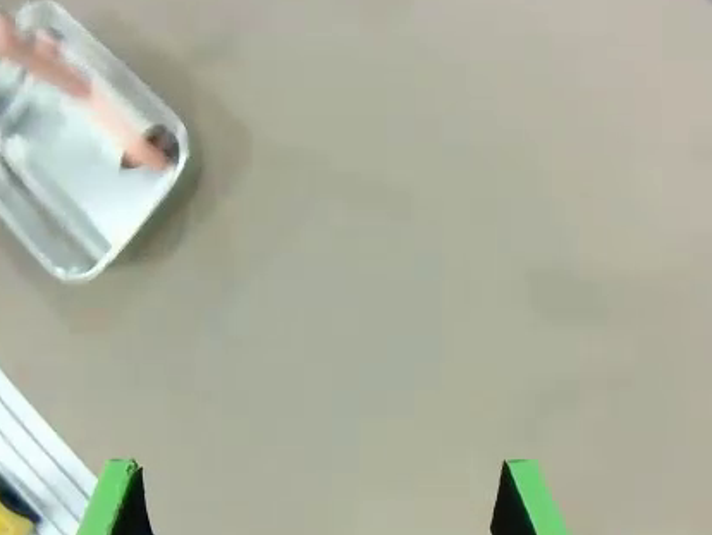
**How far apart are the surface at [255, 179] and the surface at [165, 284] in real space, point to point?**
approx. 9.7 cm

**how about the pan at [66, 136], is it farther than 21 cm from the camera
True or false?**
true

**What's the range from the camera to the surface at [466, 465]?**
approx. 41.1 cm

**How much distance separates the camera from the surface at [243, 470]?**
approx. 42.1 cm

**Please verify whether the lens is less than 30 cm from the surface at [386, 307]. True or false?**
false

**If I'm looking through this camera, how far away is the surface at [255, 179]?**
approx. 42.0 cm

